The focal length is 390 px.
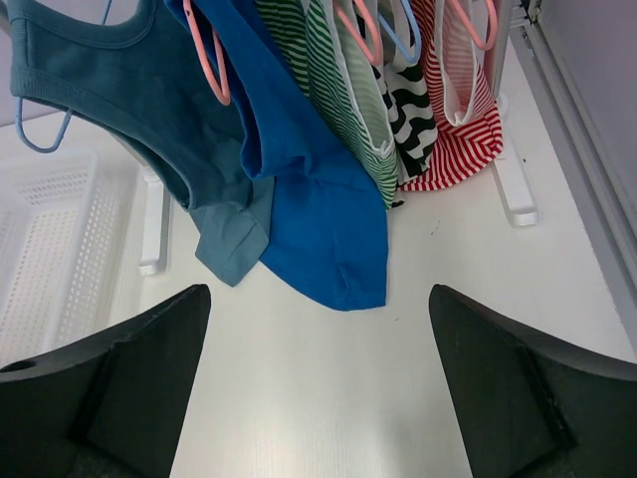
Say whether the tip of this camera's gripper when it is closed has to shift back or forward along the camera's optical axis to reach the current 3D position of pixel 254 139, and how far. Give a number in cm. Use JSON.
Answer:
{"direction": "forward", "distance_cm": 23.3}

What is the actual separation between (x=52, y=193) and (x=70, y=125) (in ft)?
0.637

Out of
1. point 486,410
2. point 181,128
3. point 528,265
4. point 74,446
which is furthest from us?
point 528,265

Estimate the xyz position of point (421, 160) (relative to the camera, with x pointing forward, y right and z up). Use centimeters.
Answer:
(46.9, 11.9, 9.9)

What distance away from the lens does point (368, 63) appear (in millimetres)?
306

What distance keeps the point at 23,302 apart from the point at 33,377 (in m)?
0.707

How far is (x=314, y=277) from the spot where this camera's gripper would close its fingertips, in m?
0.373

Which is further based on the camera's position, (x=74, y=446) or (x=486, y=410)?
(x=486, y=410)

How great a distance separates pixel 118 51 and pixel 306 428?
434mm

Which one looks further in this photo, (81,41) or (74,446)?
(81,41)

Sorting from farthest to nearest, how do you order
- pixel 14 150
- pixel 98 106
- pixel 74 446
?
pixel 14 150, pixel 98 106, pixel 74 446

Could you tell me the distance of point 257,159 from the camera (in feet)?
1.298

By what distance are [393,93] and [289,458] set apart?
1.380 ft

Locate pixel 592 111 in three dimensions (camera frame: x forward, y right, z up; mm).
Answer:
(543, 381, 186)

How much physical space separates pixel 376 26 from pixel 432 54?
0.079m

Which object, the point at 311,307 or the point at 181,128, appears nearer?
the point at 181,128

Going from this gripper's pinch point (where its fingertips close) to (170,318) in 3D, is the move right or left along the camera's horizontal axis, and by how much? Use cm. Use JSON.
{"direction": "left", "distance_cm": 4.3}

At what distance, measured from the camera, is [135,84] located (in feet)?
1.185

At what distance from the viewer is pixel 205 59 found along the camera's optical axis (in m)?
0.241

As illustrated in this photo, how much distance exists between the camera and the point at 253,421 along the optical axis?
47.0 cm

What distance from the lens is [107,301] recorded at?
585mm

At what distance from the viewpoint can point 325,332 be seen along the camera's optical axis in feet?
1.618

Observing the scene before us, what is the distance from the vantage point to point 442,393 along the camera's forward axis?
0.436 m

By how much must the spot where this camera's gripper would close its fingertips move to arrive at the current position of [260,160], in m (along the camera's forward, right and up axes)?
(0.246, -0.061, 0.103)

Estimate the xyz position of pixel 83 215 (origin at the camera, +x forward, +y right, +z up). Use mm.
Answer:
(528, -328, 38)

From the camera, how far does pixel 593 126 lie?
0.536 metres

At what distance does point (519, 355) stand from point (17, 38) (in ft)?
1.145
